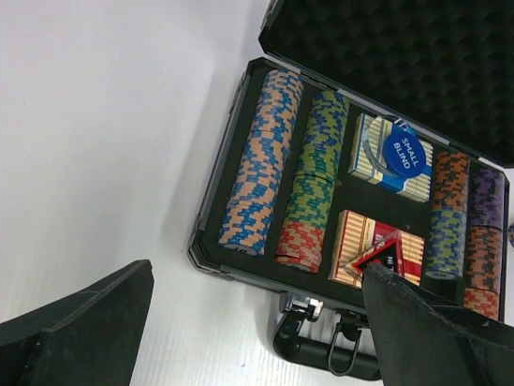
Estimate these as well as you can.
Side offset from my fingertips to the case at (457, 69)?
The sideways correction needed to align the end effector with the case at (457, 69) is 7.5 inches to the right.

How far is the case at (457, 69) beyond where the jaws currently end, along the gripper axis?
The gripper's remaining advance to be level with the case at (457, 69) is 10.0 inches.

